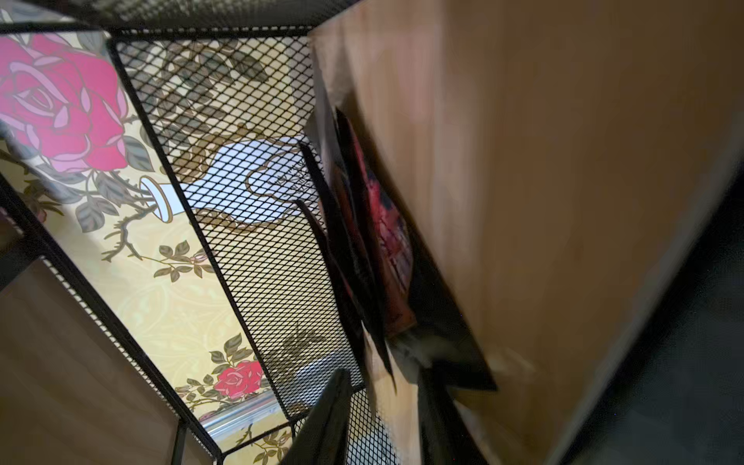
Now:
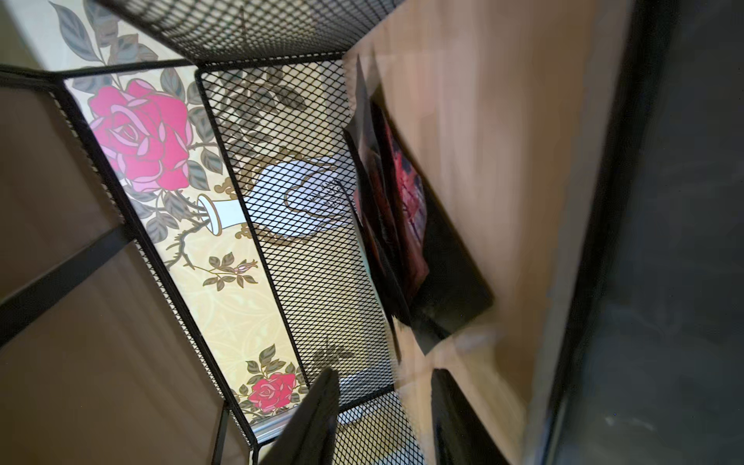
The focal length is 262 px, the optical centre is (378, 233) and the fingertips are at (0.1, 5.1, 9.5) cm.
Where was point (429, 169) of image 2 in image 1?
[415, 206]
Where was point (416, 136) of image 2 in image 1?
[401, 156]
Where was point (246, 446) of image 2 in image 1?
[208, 459]
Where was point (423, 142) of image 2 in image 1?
[409, 166]
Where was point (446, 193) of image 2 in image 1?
[437, 243]
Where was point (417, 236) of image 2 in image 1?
[401, 282]
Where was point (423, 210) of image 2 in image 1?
[407, 256]
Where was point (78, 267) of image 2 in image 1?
out of view
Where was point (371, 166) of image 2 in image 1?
[336, 184]
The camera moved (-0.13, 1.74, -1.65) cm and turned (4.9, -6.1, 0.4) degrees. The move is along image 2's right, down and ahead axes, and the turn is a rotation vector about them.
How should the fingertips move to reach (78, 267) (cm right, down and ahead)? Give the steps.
Same point in image 1: out of view, so can't triangulate
Depth ~ 11.8 cm
Right of the camera ~ -13.6 cm
Down from the camera ~ 1.4 cm
Offset = (right, down, depth) - fingertips = (-13.6, 1.4, 11.8) - (0.1, 5.1, 9.5) = (-13.7, -3.7, 2.3) cm
Between the fingers? no
